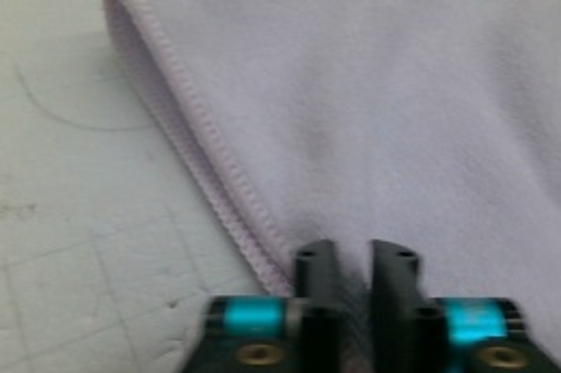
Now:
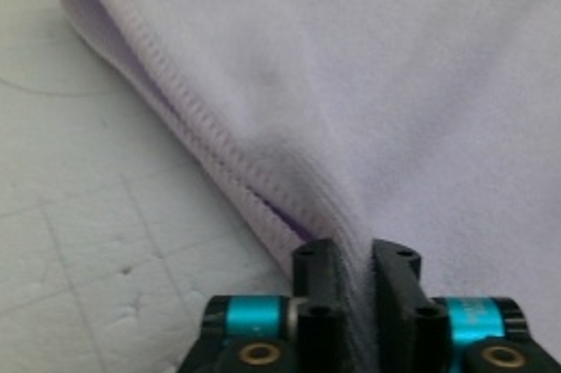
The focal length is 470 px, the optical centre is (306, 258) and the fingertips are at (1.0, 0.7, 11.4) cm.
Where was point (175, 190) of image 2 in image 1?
[219, 223]
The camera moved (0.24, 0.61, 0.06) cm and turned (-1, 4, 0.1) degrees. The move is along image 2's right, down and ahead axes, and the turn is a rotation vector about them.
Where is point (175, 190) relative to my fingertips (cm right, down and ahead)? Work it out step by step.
In image 1: (219, 223)
Lens distortion: small
With the camera's turn undone = (219, 223) rotated by (1, -4, -0.1) degrees = (184, 214)
Shift in y = 214 − 190 = 24 px
Pixels from centre = 214 − 258 = -44 px
Depth = (focal length × move down − pixels from centre × move ahead) / shift = (470 × 0.61 − (-44) × 0.06) / 24 = (286.7 − (-2.64)) / 24 = 289.34 / 24 = 12.1 cm
Right of the camera = (x − centre x) × depth / focal length = (175 − 306) × 12.1 / 470 = -3.4 cm
Down from the camera = (y − centre y) × depth / focal length = (190 − 258) × 12.1 / 470 = -1.8 cm
Offset = (right, down, depth) − fingertips = (-3.4, -1.8, 12.1) − (1.0, 0.7, 11.4) = (-4.4, -2.5, 0.7) cm
Between the fingers? no
